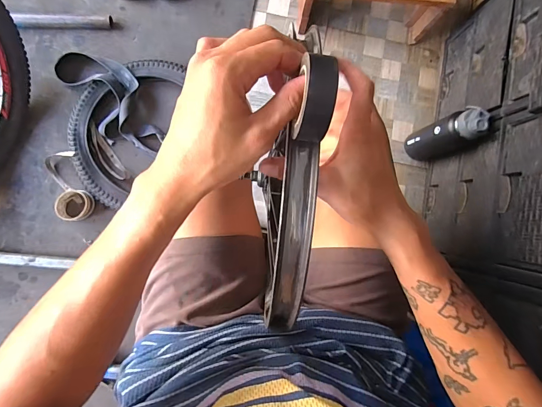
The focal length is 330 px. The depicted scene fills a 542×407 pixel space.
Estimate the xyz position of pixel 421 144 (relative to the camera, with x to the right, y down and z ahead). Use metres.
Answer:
(0.445, -0.178, 0.960)

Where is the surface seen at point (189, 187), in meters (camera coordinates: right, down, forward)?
(-0.059, -0.012, 0.234)

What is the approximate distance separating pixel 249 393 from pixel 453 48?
1.131 meters

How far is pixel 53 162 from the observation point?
95.4 cm

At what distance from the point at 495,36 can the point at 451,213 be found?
0.470m

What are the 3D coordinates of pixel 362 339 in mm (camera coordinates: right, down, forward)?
(117, 173, 431)

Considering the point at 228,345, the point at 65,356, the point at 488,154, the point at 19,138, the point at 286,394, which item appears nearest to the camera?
the point at 65,356

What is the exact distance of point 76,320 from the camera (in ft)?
0.836

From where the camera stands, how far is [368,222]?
0.304m

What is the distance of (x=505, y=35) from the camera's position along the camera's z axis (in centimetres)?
76.7

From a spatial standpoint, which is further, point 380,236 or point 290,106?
point 380,236

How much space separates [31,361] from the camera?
25.8cm

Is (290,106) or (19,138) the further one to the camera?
(19,138)

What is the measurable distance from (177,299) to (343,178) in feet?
0.878

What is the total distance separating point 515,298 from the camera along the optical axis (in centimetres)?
65.3

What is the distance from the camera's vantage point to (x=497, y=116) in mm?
769

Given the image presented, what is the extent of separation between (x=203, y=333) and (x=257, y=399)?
0.110m

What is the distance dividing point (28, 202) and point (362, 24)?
1.172 meters

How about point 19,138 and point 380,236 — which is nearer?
point 380,236

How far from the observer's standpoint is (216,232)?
1.442ft

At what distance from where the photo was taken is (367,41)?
104.7 cm

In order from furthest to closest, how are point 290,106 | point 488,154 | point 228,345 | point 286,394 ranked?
1. point 488,154
2. point 228,345
3. point 286,394
4. point 290,106

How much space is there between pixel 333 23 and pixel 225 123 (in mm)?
1019
